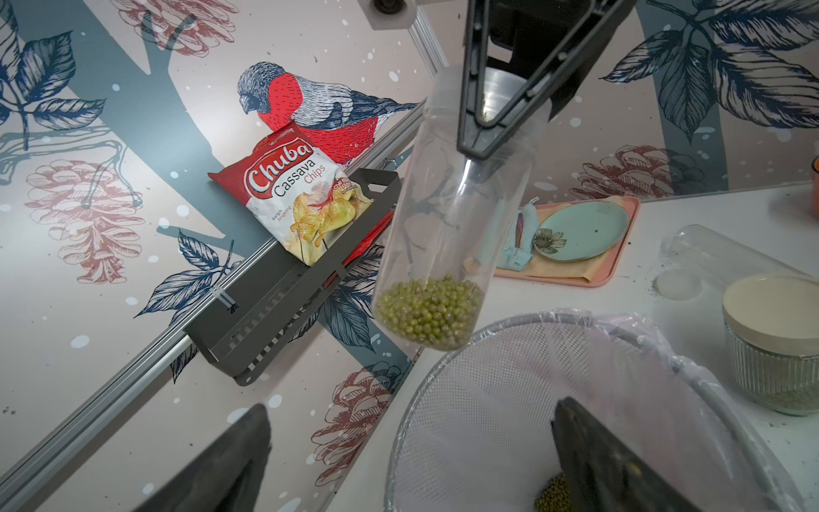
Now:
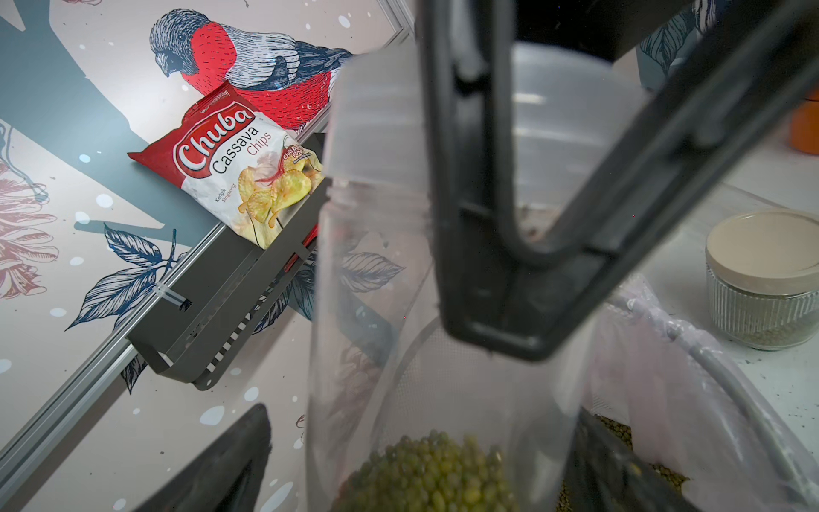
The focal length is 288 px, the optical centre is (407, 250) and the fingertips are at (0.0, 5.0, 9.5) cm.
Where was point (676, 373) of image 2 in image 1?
[680, 405]
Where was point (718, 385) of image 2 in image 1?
[714, 414]
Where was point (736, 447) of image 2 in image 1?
[728, 467]
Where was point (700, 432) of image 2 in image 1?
[702, 461]
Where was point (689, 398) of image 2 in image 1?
[691, 428]
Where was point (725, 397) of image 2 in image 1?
[720, 425]
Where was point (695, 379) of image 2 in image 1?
[695, 409]
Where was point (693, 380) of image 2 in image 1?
[694, 410]
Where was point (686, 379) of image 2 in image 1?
[688, 410]
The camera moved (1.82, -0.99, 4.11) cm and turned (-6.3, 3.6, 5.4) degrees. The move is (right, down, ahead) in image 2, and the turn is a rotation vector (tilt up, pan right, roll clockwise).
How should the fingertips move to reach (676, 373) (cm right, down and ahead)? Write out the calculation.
Match in image 1: (680, 405)
Lens distortion: small, but non-square pixels can throw off triangulation
Depth ≈ 16.5 cm
Right of the camera ≈ 15.4 cm
Down from the camera ≈ 6.6 cm
Offset = (right, down, depth) - fingertips = (15.4, 6.6, 16.5) - (0.0, 5.0, 9.5) = (15.4, 1.6, 7.0) cm
Between the fingers? no
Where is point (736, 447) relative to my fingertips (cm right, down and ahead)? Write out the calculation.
Match in image 1: (728, 467)
Lens distortion: small
With the camera's turn undone = (728, 467) rotated by (6.3, -3.6, -5.4) degrees = (687, 384)
Parallax in y = 384 - 447 = -63 px
Pixels from centre = 384 - 250 = 134 px
Depth = (focal length × move down - pixels from centre × move ahead) / parallax = (288 × (-0.99) - 134 × 4.11) / (-63) = (-285.12 - 550.74) / (-63) = -835.86 / (-63) = 13.3 cm
Right of the camera ≈ 15.3 cm
Down from the camera ≈ 8.6 cm
Offset = (right, down, depth) - fingertips = (15.3, 8.6, 13.3) - (0.0, 5.0, 9.5) = (15.3, 3.6, 3.8) cm
Between the fingers? no
